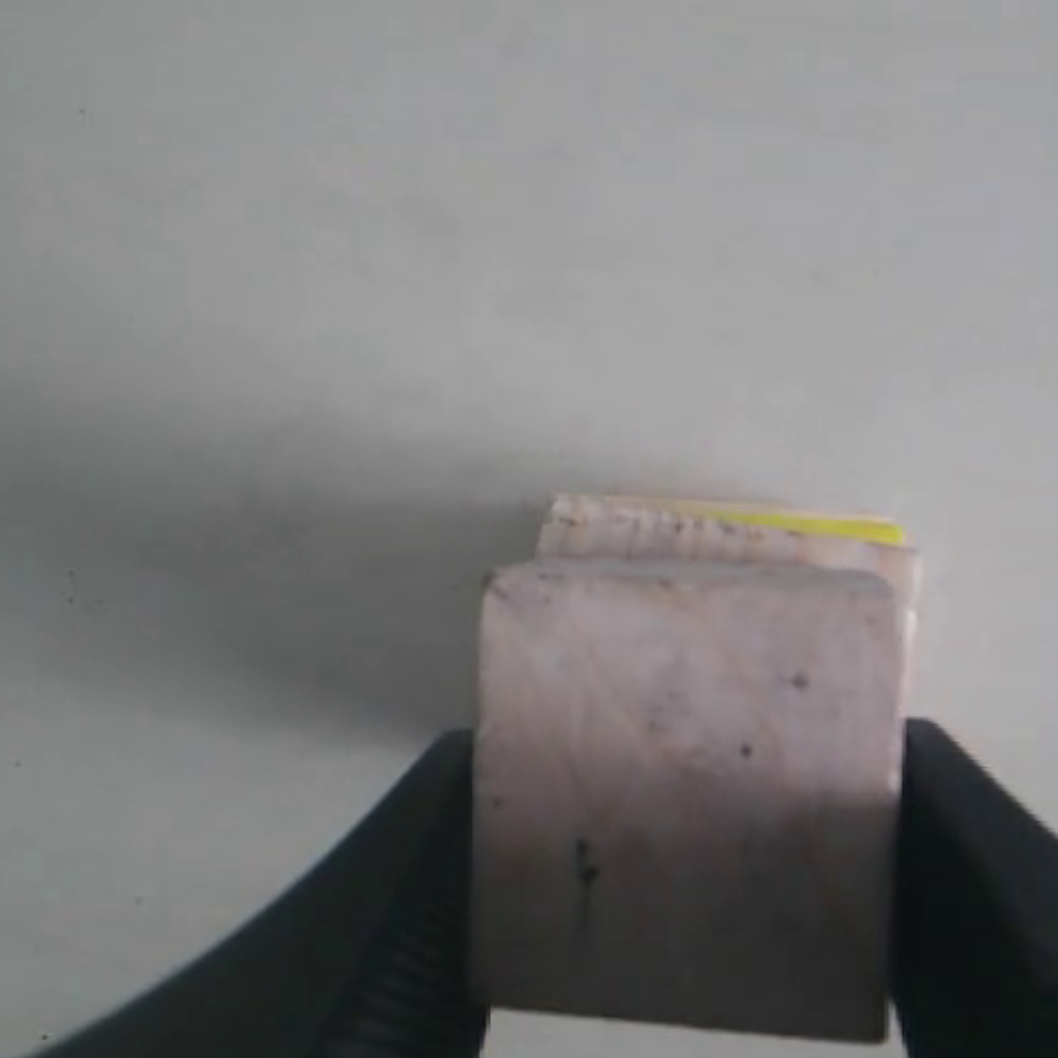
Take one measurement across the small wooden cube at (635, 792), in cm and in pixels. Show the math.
True span ≈ 3.8 cm
Opposite edges: (476, 784), (893, 806)
Apparent span = √((893 - 476)² + (806 - 784)²) = 418 px
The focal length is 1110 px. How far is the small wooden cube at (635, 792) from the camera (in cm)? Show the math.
Distance from the camera = focal length · true span / apparent span = 1110 · 3.8 / 418 = 10.1 cm
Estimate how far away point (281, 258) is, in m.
0.35
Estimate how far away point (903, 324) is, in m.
0.34
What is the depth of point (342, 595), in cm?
34.2
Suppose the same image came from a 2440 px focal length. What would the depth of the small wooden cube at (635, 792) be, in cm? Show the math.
Distance from the camera = focal length · true span / apparent span = 2440 · 3.8 / 418 = 22.2 cm
